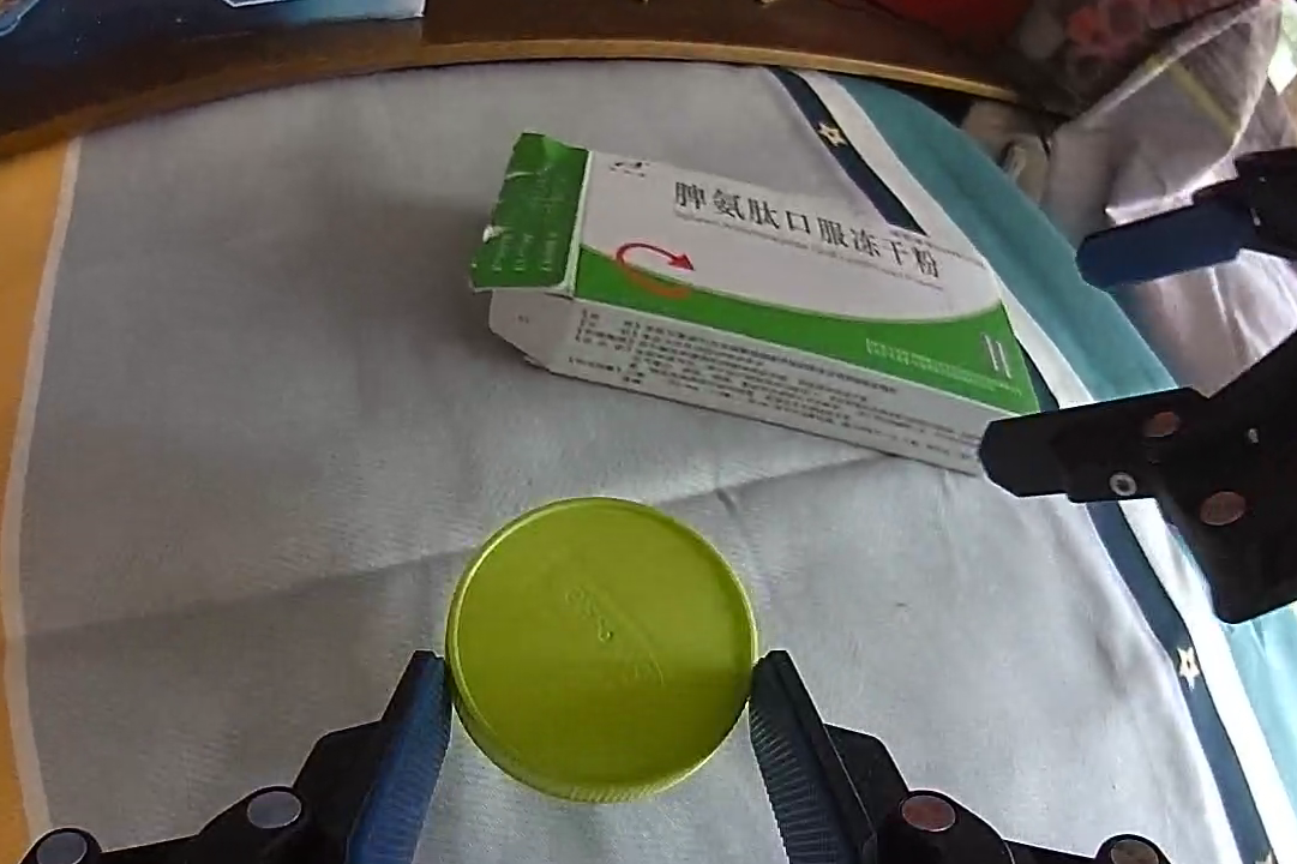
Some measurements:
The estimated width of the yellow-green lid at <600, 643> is 52 millimetres.
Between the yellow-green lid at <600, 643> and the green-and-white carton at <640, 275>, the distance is 92 millimetres.
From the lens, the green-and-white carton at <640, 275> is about 171 millimetres away.
